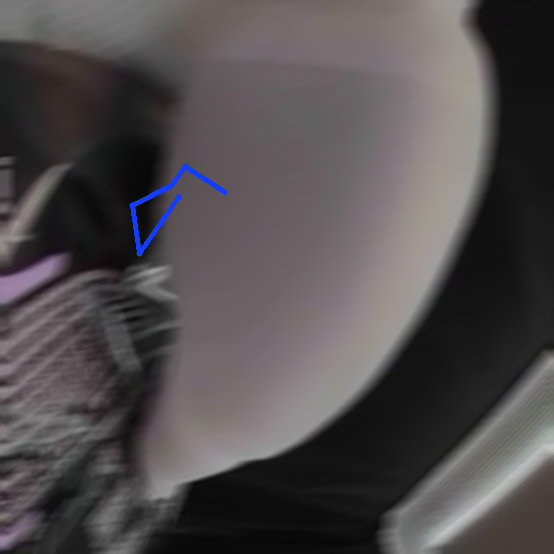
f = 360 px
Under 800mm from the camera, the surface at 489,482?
No.

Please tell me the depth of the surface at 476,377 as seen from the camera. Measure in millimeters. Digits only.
1072

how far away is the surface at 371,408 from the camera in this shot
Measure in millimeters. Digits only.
1034

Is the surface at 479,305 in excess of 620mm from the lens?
Yes.

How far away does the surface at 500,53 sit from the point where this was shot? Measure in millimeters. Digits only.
622

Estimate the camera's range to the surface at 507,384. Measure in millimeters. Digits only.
1136

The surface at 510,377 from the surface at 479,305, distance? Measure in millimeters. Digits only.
396

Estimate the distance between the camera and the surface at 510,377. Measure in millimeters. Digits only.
1117

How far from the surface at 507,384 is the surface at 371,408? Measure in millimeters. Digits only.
572

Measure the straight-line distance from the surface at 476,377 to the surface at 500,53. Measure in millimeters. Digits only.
794

